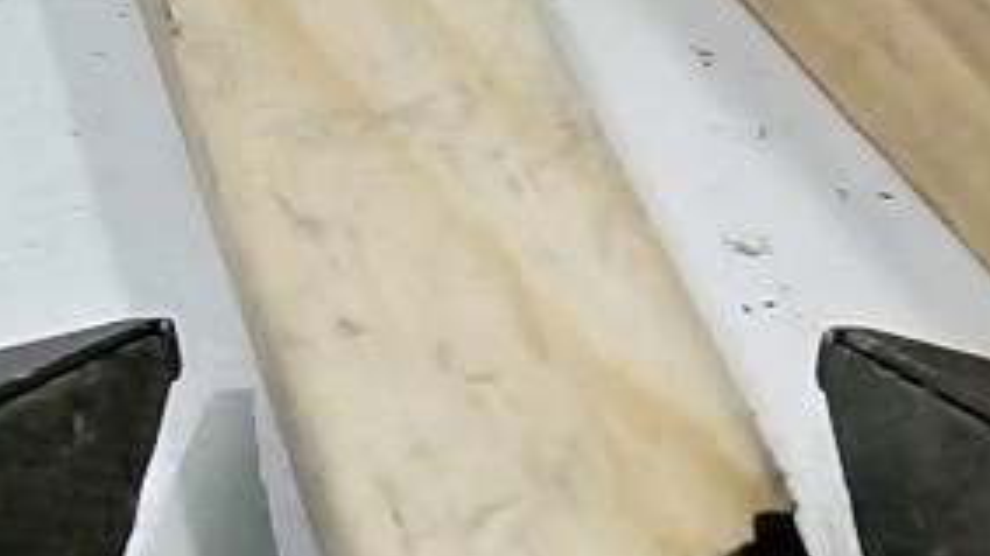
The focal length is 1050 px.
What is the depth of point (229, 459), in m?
0.109
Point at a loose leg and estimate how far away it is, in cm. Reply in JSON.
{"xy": [351, 110], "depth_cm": 10.5}
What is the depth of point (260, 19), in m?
0.109
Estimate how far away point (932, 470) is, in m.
0.077
